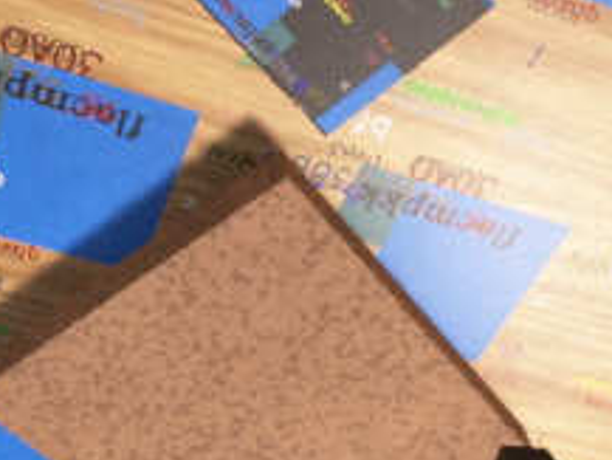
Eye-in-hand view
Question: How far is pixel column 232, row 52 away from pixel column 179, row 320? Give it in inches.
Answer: About 4.7 inches

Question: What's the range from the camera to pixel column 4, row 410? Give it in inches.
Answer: About 17.1 inches

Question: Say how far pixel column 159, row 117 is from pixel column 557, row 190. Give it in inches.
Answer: About 6.9 inches

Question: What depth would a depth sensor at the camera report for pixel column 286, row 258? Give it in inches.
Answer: About 15.9 inches

